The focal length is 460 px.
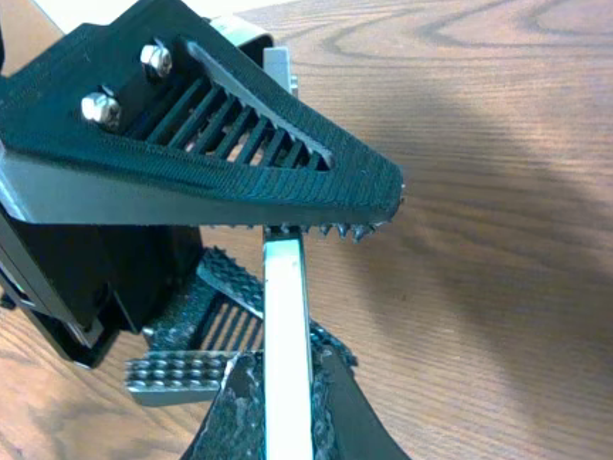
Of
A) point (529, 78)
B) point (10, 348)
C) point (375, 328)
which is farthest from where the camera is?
point (10, 348)

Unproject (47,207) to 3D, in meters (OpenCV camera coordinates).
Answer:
(-0.049, -0.004, 0.083)

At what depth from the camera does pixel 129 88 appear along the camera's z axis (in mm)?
92

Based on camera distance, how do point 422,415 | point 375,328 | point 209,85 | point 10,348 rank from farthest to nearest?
point 10,348
point 375,328
point 422,415
point 209,85

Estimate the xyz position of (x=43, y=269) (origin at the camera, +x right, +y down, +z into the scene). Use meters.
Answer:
(-0.063, 0.009, 0.105)

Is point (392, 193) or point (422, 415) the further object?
point (422, 415)

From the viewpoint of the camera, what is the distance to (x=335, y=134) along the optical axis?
0.332 ft

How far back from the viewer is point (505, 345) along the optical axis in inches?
11.35

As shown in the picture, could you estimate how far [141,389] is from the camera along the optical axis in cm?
15.9

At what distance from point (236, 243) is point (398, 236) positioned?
5.58 inches

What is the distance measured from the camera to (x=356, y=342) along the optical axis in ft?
1.066

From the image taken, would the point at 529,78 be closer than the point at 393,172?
No

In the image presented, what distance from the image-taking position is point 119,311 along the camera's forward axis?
162 mm

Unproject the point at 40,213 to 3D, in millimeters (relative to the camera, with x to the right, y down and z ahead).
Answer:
(-51, -3, 85)

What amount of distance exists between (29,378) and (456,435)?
1.295 ft

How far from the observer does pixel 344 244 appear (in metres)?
0.373

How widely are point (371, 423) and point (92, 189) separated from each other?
6.1 centimetres

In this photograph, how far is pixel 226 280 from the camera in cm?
18.9

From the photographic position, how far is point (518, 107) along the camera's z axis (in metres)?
0.378

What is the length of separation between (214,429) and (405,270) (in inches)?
11.29

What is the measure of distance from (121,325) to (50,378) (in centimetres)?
32.5

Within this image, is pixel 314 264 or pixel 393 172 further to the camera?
pixel 314 264

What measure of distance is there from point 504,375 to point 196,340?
19.5 cm
